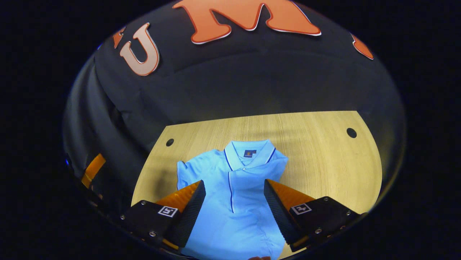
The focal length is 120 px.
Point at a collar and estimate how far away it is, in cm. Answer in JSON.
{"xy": [264, 154], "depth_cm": 35.7}
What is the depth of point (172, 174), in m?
0.41
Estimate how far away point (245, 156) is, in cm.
37.9
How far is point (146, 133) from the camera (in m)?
0.68
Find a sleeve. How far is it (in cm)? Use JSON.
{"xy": [192, 170], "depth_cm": 39.0}
